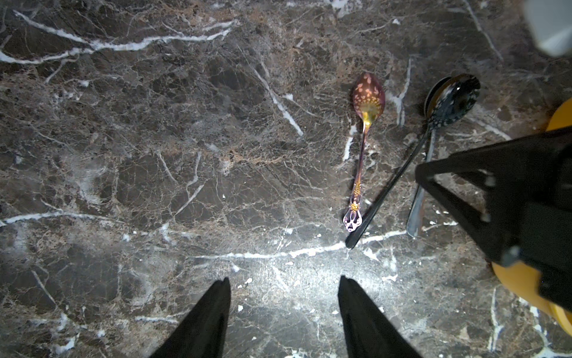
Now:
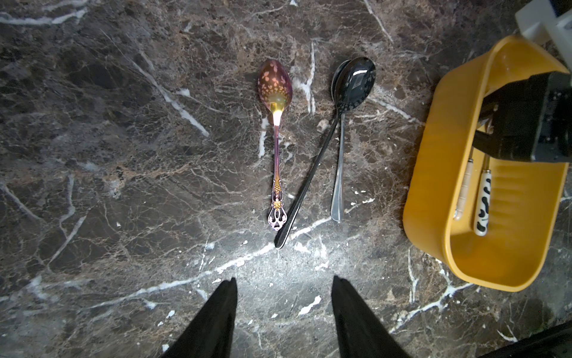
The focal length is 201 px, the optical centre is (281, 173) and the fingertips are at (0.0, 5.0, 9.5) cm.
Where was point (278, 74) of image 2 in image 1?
[372, 86]
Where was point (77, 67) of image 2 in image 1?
[217, 72]
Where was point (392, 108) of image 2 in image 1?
[493, 130]
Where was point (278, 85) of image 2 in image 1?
[371, 96]
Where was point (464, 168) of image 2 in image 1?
out of view
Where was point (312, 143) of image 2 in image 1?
[397, 155]
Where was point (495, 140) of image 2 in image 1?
out of view
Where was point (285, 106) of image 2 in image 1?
[377, 116]
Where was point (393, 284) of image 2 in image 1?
[469, 322]
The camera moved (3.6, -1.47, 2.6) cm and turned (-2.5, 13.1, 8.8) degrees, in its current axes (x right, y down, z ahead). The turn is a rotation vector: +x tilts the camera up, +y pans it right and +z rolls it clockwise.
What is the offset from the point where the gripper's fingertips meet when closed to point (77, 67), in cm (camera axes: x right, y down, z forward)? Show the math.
In image 1: (217, 72)
Lens distortion: small
Without the rotation = (217, 72) rotated by (2.5, -13.1, -8.8) degrees = (141, 64)
Disparity in x = 141 − 77 = 64 px
Pixels from centre = 141 − 281 = -140 px
Depth = (focal length × move right − pixels from centre × move ahead) / disparity = (201 × 3.6 − (-140) × 2.6) / 64 = (723.6 − (-364)) / 64 = 1087.6 / 64 = 17.0 cm
Right of the camera ≈ -17.3 cm
Down from the camera ≈ -8.5 cm
Offset = (right, down, depth) − fingertips = (-17.3, -8.5, 17.0) − (0.0, 5.0, 9.5) = (-17.3, -13.5, 7.5) cm
Between the fingers? no
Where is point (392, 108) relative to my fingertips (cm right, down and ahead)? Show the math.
In image 1: (493, 130)
Lens distortion: small
Without the rotation = (493, 130) rotated by (2.5, -13.1, -8.8) degrees = (408, 105)
Disparity in x = 408 − 392 = 16 px
Pixels from centre = 408 − 281 = 127 px
Depth = (focal length × move right − pixels from centre × move ahead) / disparity = (201 × 3.6 − 127 × 2.6) / 16 = (723.6 − 330.2) / 16 = 393.4 / 16 = 24.6 cm
Right of the camera ≈ 13.7 cm
Down from the camera ≈ -7.5 cm
Offset = (right, down, depth) − fingertips = (13.7, -7.5, 24.6) − (0.0, 5.0, 9.5) = (13.7, -12.5, 15.1) cm
Between the fingers? no
